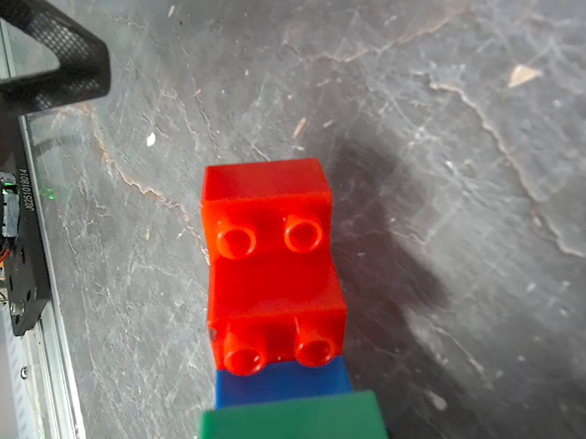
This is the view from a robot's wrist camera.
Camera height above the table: 9.9 centimeters.
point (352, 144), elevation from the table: 0.0 centimeters.
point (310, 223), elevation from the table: 2.9 centimeters.
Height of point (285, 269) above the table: 2.9 centimeters.
